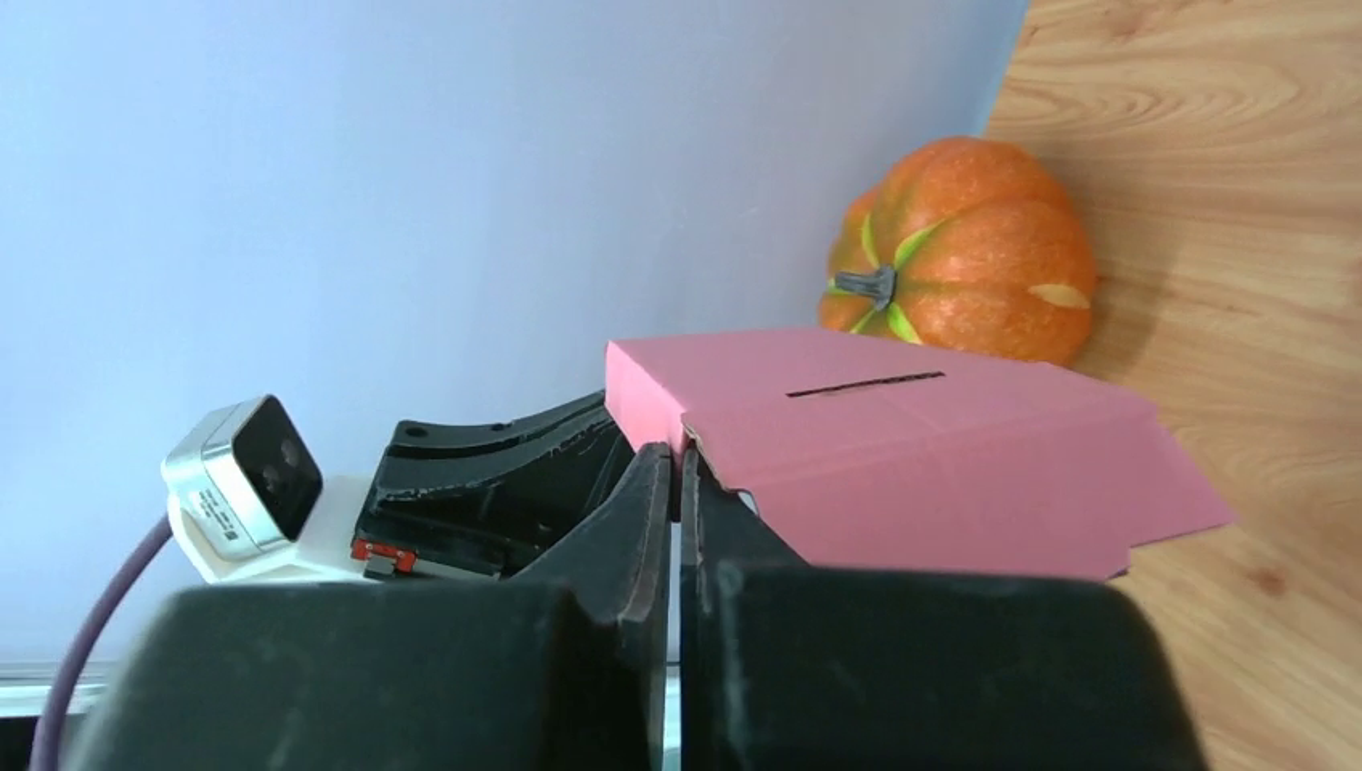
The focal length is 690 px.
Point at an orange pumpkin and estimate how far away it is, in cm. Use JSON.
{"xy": [962, 265], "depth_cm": 44.4}
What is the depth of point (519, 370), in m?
0.632
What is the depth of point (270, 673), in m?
0.031
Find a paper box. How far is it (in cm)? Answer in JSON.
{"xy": [924, 458], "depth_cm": 13.6}
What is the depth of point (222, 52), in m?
0.485
